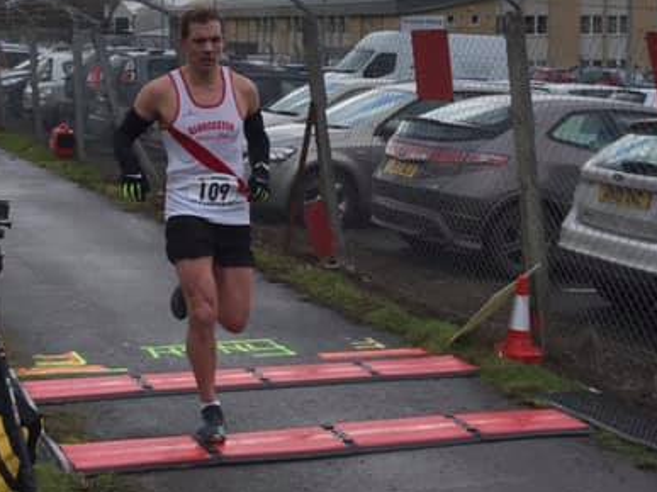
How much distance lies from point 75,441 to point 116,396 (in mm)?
821

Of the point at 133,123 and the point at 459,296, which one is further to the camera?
the point at 459,296

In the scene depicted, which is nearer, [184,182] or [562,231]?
[184,182]

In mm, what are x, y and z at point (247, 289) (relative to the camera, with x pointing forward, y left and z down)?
(6116, 356, 186)

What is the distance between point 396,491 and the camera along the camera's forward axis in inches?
225

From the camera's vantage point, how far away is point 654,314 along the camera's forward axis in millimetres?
8539

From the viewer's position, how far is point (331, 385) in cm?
741

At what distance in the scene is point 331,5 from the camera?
1228 inches

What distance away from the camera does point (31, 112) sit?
922 inches

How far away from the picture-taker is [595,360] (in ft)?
25.3

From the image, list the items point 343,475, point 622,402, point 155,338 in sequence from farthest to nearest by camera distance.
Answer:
point 155,338
point 622,402
point 343,475

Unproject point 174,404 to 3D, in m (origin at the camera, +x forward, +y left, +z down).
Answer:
(6.99, 0.77, 0.78)

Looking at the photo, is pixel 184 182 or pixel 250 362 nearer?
pixel 184 182

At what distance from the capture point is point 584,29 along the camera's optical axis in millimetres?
31262

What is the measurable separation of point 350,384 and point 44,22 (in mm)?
24384

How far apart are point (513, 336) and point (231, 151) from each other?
98.6 inches

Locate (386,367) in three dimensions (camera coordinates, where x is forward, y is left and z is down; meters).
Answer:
(7.78, -0.32, 0.66)

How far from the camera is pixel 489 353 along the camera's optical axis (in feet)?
26.2

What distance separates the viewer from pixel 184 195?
5.95 m

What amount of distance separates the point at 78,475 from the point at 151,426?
2.96ft

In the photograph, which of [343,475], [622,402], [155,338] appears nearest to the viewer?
[343,475]

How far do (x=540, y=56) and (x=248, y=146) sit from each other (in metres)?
26.9

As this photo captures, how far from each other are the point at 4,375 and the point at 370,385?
3.16 metres
